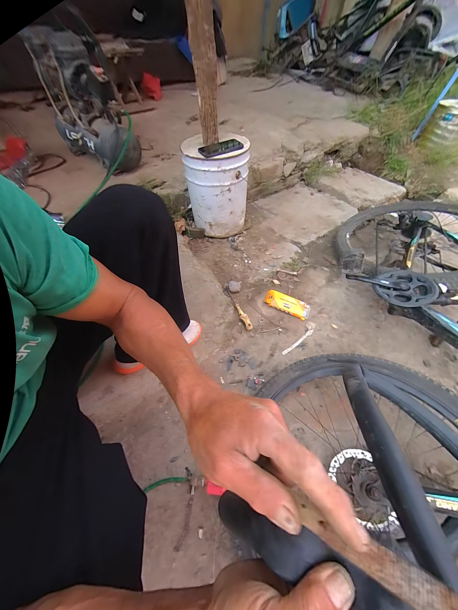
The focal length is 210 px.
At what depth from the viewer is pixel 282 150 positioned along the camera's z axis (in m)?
1.494

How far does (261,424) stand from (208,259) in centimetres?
91.6

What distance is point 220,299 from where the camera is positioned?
0.842 m

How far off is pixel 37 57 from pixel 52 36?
0.593 ft

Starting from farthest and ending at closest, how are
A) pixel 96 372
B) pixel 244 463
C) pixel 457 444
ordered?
1. pixel 96 372
2. pixel 457 444
3. pixel 244 463

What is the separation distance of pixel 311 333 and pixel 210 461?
72.6 centimetres

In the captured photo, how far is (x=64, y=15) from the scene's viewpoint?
2.822 feet

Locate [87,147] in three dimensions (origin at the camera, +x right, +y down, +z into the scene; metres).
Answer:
(-0.695, -0.776, 1.045)

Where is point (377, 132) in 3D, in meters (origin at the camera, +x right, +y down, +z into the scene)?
(1.396, -1.625, 1.997)

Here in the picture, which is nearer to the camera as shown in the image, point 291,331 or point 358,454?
point 358,454

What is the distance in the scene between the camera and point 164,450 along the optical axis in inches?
23.55

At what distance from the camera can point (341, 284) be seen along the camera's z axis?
3.239 ft

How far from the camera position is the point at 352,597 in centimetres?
14.2

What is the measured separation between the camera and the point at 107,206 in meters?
0.373

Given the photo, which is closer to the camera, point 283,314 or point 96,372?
point 96,372

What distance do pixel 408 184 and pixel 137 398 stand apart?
2551mm

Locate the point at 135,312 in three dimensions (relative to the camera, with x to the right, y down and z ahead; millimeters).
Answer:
(-142, 11, 322)

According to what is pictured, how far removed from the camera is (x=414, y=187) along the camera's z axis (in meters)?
1.826

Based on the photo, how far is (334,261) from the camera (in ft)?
3.505

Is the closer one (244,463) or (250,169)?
(244,463)

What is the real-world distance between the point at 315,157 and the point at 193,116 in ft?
3.275

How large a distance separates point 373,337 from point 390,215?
1.046 m

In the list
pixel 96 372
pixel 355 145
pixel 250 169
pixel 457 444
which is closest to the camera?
pixel 457 444
